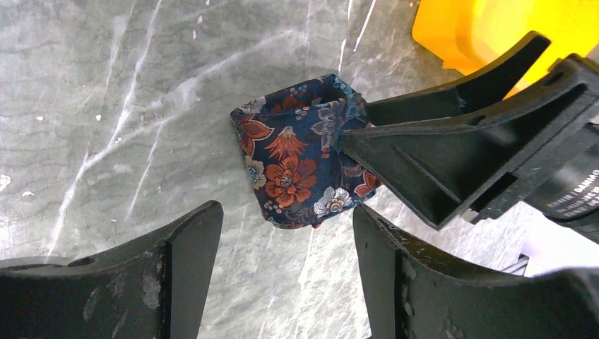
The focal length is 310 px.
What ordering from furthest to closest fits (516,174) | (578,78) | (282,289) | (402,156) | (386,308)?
(282,289)
(402,156)
(516,174)
(578,78)
(386,308)

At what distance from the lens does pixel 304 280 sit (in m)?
0.28

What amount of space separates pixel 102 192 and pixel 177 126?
0.175ft

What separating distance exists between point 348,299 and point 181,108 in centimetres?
25.9

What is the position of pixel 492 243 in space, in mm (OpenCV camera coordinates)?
(341, 127, 532)

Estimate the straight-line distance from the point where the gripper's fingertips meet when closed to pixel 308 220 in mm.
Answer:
42

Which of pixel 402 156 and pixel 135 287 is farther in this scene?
pixel 402 156

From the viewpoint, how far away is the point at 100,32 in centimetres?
14.5

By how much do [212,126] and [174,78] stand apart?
35 mm

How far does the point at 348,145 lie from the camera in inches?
7.42

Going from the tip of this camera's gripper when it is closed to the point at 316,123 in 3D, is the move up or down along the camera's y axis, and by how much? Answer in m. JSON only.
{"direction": "up", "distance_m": 0.046}

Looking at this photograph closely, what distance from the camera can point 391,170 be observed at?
0.18 metres

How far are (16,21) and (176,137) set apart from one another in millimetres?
82

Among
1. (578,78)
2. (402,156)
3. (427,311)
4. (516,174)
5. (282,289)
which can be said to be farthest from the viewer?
(282,289)

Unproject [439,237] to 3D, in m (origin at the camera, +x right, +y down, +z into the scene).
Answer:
(0.189, 0.089, 0.407)

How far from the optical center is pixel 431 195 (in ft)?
0.59

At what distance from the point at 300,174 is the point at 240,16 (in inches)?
3.97

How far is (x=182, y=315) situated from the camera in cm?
10.0

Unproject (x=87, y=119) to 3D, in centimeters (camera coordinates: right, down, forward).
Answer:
(-10.6, -2.6, 15.2)

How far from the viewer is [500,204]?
6.61 inches

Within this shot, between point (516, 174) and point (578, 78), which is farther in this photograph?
point (516, 174)

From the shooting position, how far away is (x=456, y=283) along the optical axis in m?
0.05

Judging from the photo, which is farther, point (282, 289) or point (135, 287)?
point (282, 289)

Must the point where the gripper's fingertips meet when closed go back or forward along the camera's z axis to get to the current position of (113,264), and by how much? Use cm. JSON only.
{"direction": "back", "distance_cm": 7.6}

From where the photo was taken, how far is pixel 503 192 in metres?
0.16

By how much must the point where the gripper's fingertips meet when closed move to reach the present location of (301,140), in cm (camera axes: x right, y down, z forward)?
(0.8, -3.5, 3.1)

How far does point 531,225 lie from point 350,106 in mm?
662
